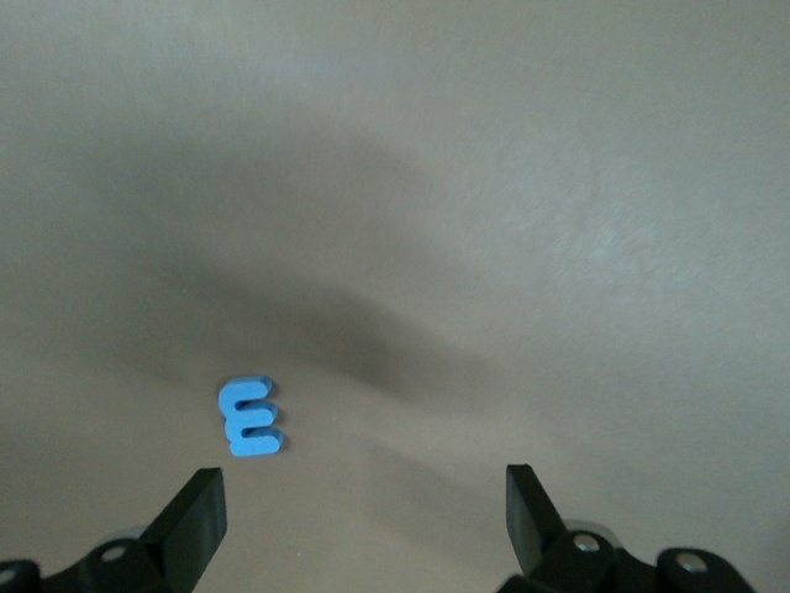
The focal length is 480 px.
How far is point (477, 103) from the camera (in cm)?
19.3
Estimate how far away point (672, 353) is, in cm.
21.3
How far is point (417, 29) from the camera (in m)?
0.188
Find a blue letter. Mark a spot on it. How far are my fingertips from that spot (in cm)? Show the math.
Where the fingertips would meet: at (366, 472), depth ≈ 16.4 cm
Blue letter: at (249, 418), depth ≈ 22.0 cm
Ahead = object depth − fingertip depth = 22.0 − 16.4 = 5.6 cm
Right of the fingertips ≈ -5.7 cm
Down from the fingertips ≈ -0.4 cm
Total distance = √(ahead² + right² + down²) = √(5.6² + (-5.7)² + (-0.4)²) = 8.0 cm
